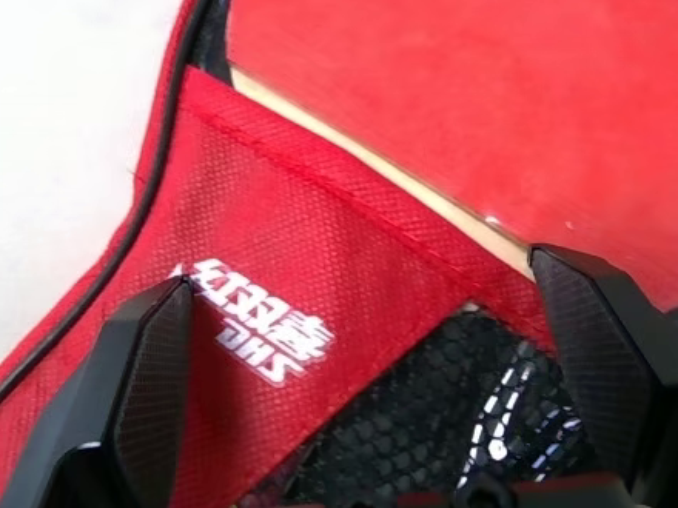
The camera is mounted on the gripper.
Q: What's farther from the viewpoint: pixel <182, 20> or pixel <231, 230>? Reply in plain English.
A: Pixel <182, 20> is the more distant one.
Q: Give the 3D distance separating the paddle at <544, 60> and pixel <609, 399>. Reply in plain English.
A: About 91 millimetres, straight-line.
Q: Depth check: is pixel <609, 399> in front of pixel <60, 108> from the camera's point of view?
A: yes
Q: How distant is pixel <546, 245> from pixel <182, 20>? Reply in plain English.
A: Estimated: 110 millimetres.
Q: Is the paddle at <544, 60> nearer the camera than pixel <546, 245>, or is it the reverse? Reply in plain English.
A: That would be pixel <546, 245>.
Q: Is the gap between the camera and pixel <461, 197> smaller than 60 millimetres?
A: no
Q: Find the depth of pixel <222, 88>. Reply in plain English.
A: Looks like 149 millimetres.
